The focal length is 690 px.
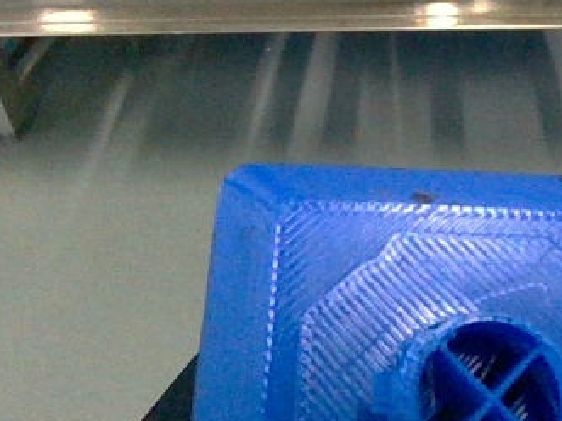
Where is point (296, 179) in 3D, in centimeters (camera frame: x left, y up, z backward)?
(-0.2, 0.3, -6.9)

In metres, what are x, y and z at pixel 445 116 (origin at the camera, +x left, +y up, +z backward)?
(-0.257, 0.148, -1.047)

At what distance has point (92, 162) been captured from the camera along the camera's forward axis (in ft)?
3.45

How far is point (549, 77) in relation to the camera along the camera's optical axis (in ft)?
3.58

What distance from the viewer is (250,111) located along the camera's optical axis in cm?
110.6

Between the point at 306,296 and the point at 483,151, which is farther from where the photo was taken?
the point at 483,151

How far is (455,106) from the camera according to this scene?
1.06 metres

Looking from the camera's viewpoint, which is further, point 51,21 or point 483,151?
point 483,151

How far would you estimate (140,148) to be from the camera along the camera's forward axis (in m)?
1.06

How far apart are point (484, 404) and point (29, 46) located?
1224mm

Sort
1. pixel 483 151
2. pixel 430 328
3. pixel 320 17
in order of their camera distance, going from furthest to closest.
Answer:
pixel 483 151 > pixel 320 17 > pixel 430 328

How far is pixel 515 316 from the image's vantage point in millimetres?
62

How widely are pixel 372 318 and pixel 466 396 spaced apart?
0.44 inches

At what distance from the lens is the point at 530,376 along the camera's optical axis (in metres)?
0.06

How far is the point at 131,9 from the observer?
29.33 inches

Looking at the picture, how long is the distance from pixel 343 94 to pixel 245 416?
107.9 centimetres

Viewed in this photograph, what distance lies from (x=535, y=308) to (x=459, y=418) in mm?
13

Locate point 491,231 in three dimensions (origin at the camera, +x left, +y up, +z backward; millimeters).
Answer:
(-20, -2, -65)

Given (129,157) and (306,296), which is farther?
(129,157)

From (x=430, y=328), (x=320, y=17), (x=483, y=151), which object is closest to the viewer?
(x=430, y=328)

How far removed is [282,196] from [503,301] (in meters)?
0.02

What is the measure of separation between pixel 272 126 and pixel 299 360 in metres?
1.01

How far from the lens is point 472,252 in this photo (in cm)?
6.5
